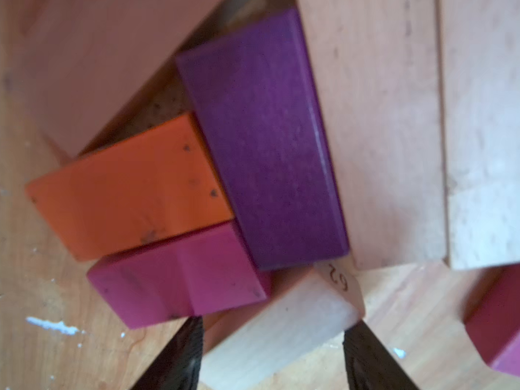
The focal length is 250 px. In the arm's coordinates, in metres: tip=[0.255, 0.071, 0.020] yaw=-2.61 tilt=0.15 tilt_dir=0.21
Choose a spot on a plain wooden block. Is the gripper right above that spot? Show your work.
Plain wooden block: pixel (272, 335)
Going straight down, the gripper lands at: (277, 328)
Offset right in the image ≈ 0.000 m
Offset up in the image ≈ 0.007 m (as if seen from straight overhead; perspective puts the point's pixel below the landing spot)
Image right, in the arm's axes = (cos(yaw), sin(yaw)) = (cos(-2.61), sin(-2.61)) = (-0.862, -0.507)
Image up, in the arm's axes = (-sin(yaw), cos(yaw)) = (0.507, -0.862)
Move = offset right × image right + offset up × image up = 0.000 × (-0.862, -0.507) + 0.007 × (0.507, -0.862) = (0.004, -0.006) m
New position = tip + move = (0.255, 0.071) + (0.004, -0.006) = (0.259, 0.065) m
Length of the move = √(0.004² + (-0.006)²) = 0.007 m
Lined up (within 0.02 m)? 0.007 < 0.02, so yes
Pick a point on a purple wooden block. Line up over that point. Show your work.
Purple wooden block: pixel (262, 137)
Going straight down, the gripper lands at: (277, 328)
Offset right in the image ≈ -0.003 m
Offset up in the image ≈ 0.071 m
Image right, in the arm's axes = (cos(yaw), sin(yaw)) = (cos(-2.61), sin(-2.61)) = (-0.862, -0.507)
Image up, in the arm's axes = (-sin(yaw), cos(yaw)) = (0.507, -0.862)
Move = offset right × image right + offset up × image up = -0.003 × (-0.862, -0.507) + 0.071 × (0.507, -0.862) = (0.039, -0.060) m
New position = tip + move = (0.255, 0.071) + (0.039, -0.060) = (0.294, 0.011) m
Length of the move = √(0.039² + (-0.060)²) = 0.072 m
Lined up to begin with (within 0.02 m)? 0.072 ≥ 0.02, so no
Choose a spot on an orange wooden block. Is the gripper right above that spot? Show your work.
Orange wooden block: pixel (129, 186)
Going straight down, the gripper lands at: (277, 328)
Offset right in the image ≈ -0.043 m
Offset up in the image ≈ 0.057 m
Image right, in the arm's axes = (cos(yaw), sin(yaw)) = (cos(-2.61), sin(-2.61)) = (-0.862, -0.507)
Image up, in the arm's axes = (-sin(yaw), cos(yaw)) = (0.507, -0.862)
Move = offset right × image right + offset up × image up = -0.043 × (-0.862, -0.507) + 0.057 × (0.507, -0.862) = (0.066, -0.027) m
New position = tip + move = (0.255, 0.071) + (0.066, -0.027) = (0.321, 0.044) m
Length of the move = √(0.066² + (-0.027)²) = 0.071 m
Lined up (within 0.02 m)? 0.071 ≥ 0.02, so no
